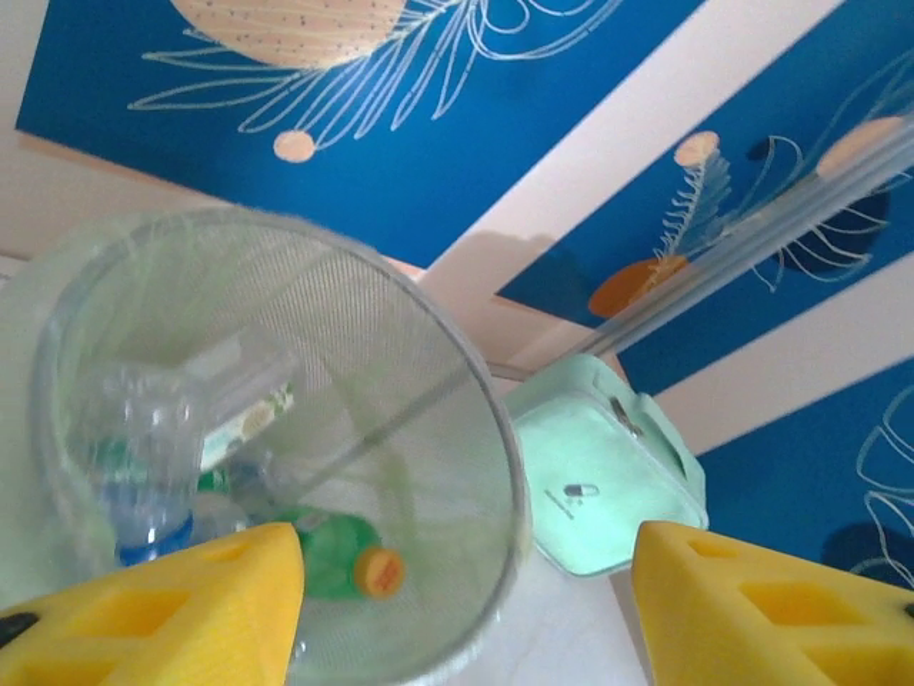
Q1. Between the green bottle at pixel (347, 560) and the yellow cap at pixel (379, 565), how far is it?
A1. Approx. 4.3 cm.

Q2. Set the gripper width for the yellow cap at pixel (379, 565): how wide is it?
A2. Approx. 3.1 cm.

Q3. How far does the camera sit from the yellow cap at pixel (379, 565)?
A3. Approx. 34.1 cm.

